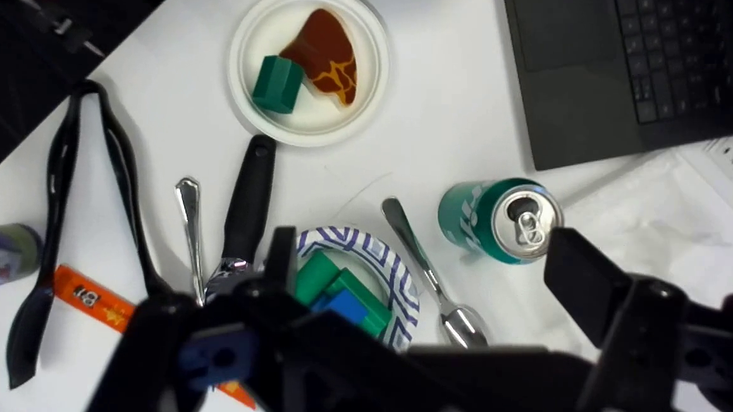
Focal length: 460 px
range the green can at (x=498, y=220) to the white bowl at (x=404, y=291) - 11 centimetres
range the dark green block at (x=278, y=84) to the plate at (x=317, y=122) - 6 centimetres
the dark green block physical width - 4 centimetres
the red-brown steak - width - 7 centimetres
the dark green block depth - 40 centimetres
